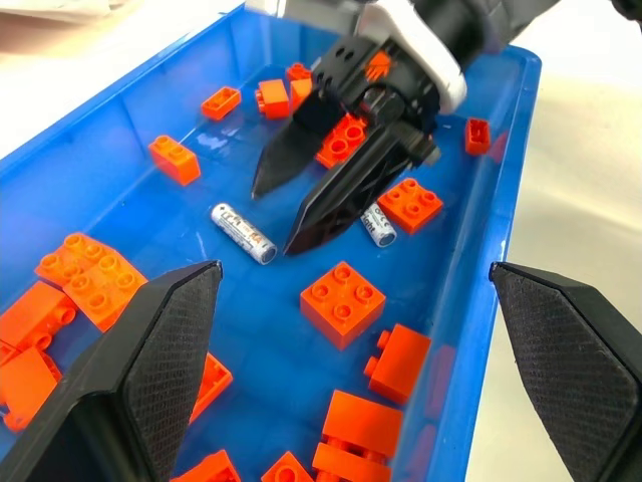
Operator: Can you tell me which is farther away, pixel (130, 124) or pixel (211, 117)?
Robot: Pixel (211, 117), I'd say.
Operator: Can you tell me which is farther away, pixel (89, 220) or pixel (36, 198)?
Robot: Pixel (89, 220), I'd say.
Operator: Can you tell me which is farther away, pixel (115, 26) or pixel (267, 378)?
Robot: Pixel (115, 26), I'd say.
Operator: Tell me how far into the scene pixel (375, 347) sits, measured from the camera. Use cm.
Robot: Looks like 19.6 centimeters.
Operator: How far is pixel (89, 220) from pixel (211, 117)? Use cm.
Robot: ~12.0 centimeters
